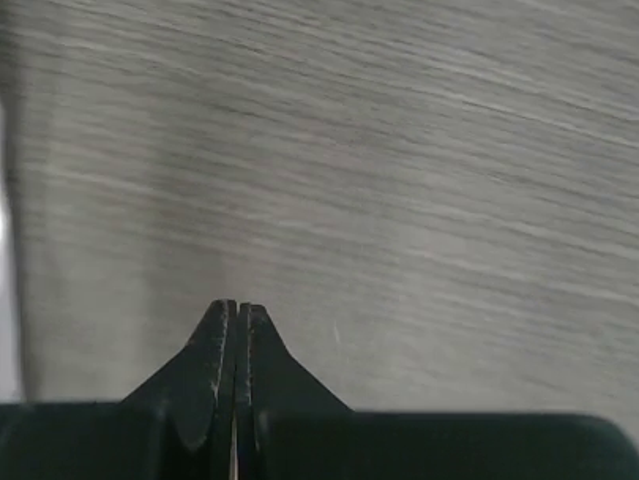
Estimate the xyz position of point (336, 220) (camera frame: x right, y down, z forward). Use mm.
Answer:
(5, -6, 181)

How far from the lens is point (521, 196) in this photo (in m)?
0.188

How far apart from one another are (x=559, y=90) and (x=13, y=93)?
0.502 feet

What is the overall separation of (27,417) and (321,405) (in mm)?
56

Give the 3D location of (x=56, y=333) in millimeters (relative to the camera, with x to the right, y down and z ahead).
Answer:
(-77, 28, 174)

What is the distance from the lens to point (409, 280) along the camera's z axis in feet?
0.614

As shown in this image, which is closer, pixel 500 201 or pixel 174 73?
pixel 174 73

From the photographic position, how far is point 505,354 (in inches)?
7.71

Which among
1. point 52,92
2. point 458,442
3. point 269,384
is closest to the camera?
point 458,442

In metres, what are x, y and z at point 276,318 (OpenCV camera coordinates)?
(-0.013, 0.023, 0.183)

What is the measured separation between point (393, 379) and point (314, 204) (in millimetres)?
59

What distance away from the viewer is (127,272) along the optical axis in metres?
0.174

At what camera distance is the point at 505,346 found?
7.69 inches

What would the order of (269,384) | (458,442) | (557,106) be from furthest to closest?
(557,106), (269,384), (458,442)

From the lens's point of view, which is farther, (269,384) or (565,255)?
(565,255)

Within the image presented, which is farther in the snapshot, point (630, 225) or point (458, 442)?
point (630, 225)

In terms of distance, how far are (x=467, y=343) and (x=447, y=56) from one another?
0.278 feet

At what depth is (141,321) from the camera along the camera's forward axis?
6.97 inches

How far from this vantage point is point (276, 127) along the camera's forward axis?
173 millimetres

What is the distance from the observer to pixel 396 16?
0.173 m

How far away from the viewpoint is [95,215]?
17.0 centimetres

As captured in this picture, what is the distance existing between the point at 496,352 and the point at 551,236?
39 millimetres

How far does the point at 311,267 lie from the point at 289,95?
50mm
